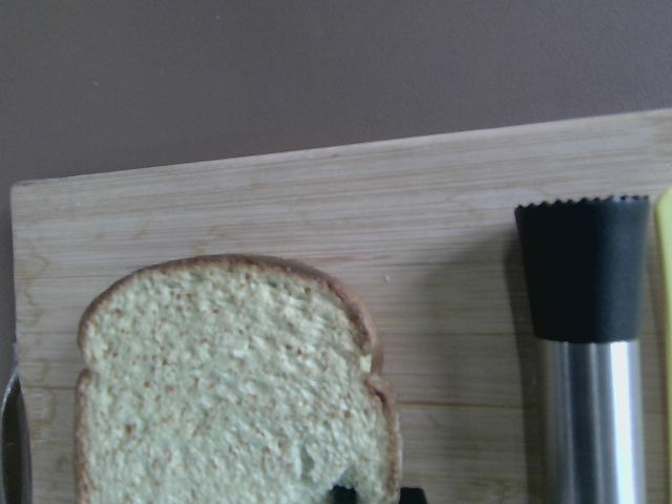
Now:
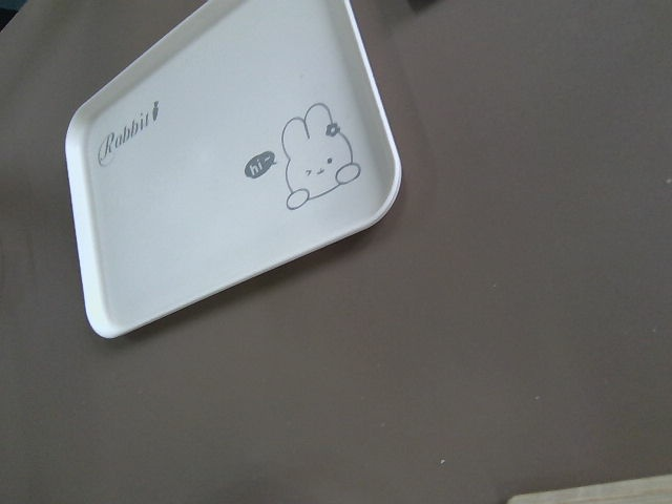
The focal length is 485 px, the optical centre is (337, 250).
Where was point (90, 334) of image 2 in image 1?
out of view
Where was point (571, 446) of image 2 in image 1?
[141, 127]
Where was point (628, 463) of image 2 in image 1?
[186, 148]
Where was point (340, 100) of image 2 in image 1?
out of view
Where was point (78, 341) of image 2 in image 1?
out of view
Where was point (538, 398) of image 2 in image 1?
[124, 72]
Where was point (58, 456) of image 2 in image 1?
out of view
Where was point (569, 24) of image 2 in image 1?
out of view
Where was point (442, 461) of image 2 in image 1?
[19, 139]
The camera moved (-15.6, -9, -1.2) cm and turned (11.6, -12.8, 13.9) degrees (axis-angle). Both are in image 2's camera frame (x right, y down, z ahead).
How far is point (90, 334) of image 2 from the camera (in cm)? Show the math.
In image 1: out of view, so can't triangulate
Estimated depth: about 43.2 cm
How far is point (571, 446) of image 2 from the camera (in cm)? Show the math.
In image 1: (141, 127)
Lens distortion: small
Corrected for the turn = (141, 127) rotated by (-11.6, 12.8, -13.9) degrees = (250, 265)
Parallax in x = 250 - 571 = -321 px
Pixels from centre = 250 - 337 = -87 px
Depth = (focal length * move right - pixels from centre * move ahead) / parallax = (485 * (-15.6) - (-87) * (-1.2)) / (-321) = (-7566 - 104.4) / (-321) = -7670.4 / (-321) = 23.9 cm
